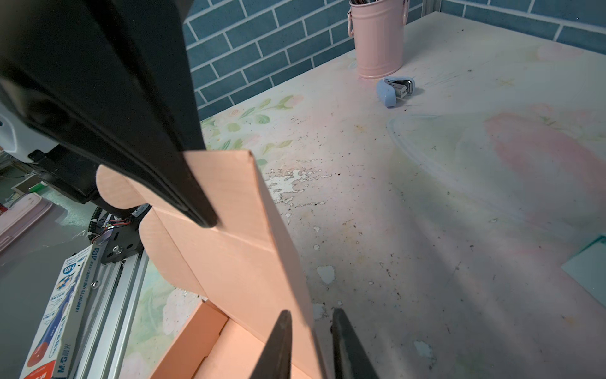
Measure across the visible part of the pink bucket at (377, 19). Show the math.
Physical span ≈ 8.9 cm
Opposite edges: (354, 39), (403, 39)
Span in the image = 403 - 354 = 49 px
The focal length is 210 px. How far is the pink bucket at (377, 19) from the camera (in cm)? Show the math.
Depth = focal length × physical span / span in the image = 210 × 8.9 / 49 = 38.1 cm
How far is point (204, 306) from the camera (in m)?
0.207
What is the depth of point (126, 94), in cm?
6.3
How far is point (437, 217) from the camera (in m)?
0.234
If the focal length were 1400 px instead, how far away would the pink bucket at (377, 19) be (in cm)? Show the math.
Depth = focal length × physical span / span in the image = 1400 × 8.9 / 49 = 254.3 cm
